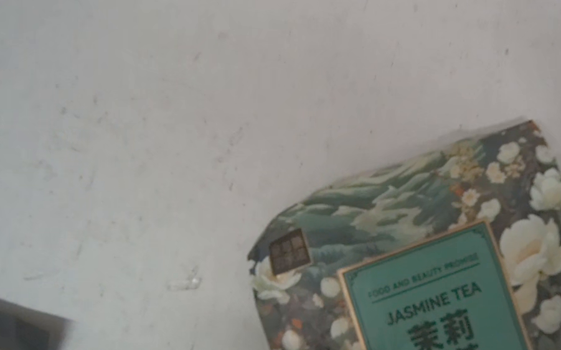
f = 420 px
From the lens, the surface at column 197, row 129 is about 121 mm away.
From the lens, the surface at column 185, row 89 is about 125 mm away.
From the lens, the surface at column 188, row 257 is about 112 mm away.
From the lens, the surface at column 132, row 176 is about 120 mm away.
